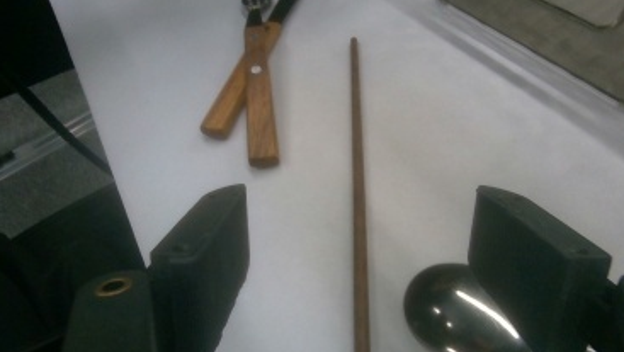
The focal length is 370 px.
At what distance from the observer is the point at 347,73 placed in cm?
23.1

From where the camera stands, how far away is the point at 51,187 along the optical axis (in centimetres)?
112.4

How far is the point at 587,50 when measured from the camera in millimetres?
181

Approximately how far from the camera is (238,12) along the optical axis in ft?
0.937

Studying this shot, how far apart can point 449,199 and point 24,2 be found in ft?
4.569

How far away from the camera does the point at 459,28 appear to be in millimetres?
235

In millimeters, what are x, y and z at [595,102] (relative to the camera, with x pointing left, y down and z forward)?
(-148, -38, 187)

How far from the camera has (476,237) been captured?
9.9cm

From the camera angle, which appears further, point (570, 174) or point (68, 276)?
point (68, 276)

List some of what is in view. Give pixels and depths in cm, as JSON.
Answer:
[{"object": "chopstick", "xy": [359, 216], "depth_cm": 17.7}, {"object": "metal spoon bowl", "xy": [454, 315], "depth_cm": 14.5}]

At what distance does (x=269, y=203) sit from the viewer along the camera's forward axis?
7.52 inches

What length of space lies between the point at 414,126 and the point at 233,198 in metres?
0.136

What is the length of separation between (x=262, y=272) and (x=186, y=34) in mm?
200

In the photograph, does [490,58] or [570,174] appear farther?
[490,58]

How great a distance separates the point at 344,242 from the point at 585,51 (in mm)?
156

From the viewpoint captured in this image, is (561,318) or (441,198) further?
(441,198)

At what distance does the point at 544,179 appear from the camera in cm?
17.1

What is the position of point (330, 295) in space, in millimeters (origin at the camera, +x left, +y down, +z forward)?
(-8, 52, 160)
